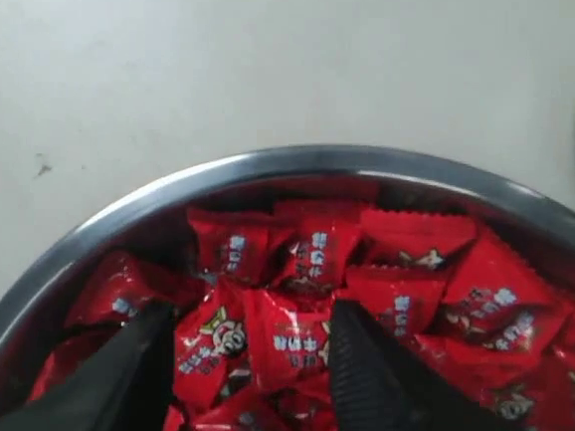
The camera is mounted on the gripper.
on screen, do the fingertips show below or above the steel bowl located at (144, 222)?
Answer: below
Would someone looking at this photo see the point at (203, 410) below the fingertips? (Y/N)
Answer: Y
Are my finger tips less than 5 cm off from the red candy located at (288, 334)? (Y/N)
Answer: Y
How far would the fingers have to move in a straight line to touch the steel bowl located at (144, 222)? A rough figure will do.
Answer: 4 cm
